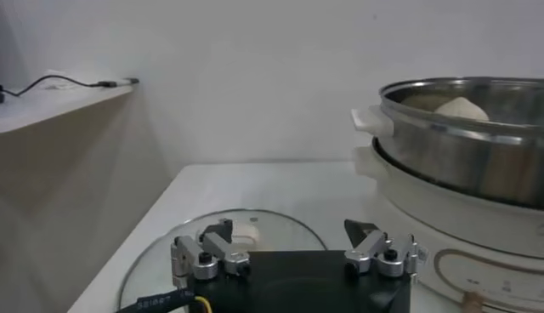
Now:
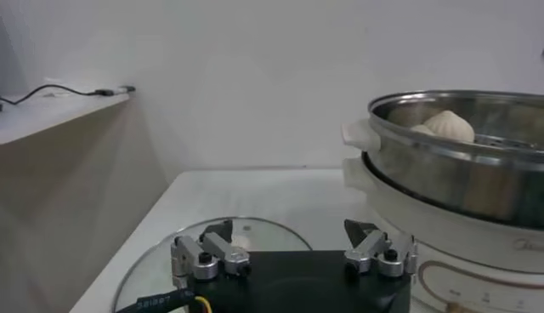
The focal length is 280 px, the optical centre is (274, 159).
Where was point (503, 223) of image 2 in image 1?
[527, 206]
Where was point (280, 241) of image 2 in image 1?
[288, 233]
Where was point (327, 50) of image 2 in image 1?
[334, 39]
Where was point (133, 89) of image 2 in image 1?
[137, 81]
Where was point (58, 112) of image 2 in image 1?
[60, 103]
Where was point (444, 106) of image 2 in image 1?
[457, 93]
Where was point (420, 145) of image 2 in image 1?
[436, 126]
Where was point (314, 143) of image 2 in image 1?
[320, 135]
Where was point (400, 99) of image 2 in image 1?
[413, 87]
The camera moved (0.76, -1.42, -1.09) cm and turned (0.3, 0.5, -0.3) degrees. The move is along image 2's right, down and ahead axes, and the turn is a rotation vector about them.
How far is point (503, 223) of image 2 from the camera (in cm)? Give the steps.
In image 1: (527, 206)
Lens distortion: small
Corrected for the turn = (527, 206) rotated by (-0.3, -0.5, 0.3) degrees = (523, 208)
Parallax in x = 523 - 503 = 20 px
Pixels from centre = 523 - 274 = 249 px
Depth = (focal length * move right - pixels from centre * move ahead) / parallax = (280 * 0.76 - 249 * (-1.09)) / 20 = (212.8 - (-271.41)) / 20 = 484.21 / 20 = 24.2 cm
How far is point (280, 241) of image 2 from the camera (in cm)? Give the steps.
In image 1: (288, 233)
Lens distortion: small
Corrected for the turn = (288, 233) rotated by (-0.3, -0.5, 0.3) degrees = (285, 235)
Parallax in y = 235 - 241 = -6 px, too small to triangulate
Depth by eye ≈ 45.6 cm
